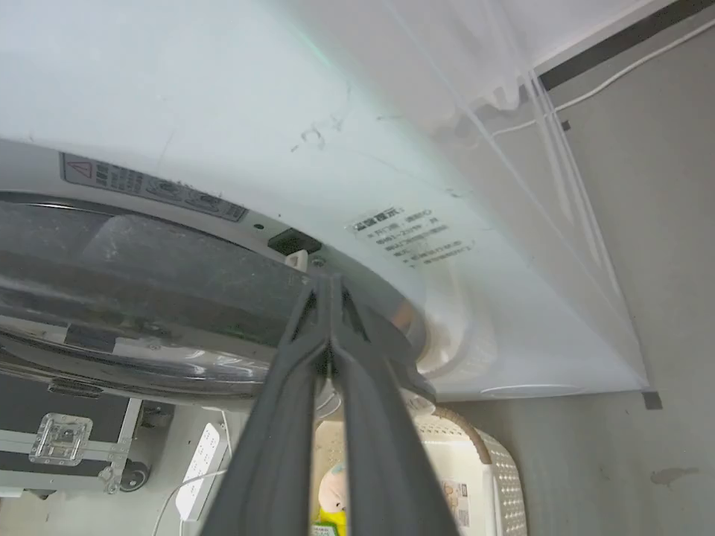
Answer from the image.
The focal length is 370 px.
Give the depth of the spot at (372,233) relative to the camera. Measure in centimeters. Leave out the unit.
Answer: 14.4
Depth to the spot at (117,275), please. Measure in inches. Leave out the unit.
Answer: 4.5
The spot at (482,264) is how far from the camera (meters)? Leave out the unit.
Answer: 0.166
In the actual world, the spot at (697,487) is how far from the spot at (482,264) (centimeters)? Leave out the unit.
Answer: 44.7
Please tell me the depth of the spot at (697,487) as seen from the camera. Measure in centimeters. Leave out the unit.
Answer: 39.7
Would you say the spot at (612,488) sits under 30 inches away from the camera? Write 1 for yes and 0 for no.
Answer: 1
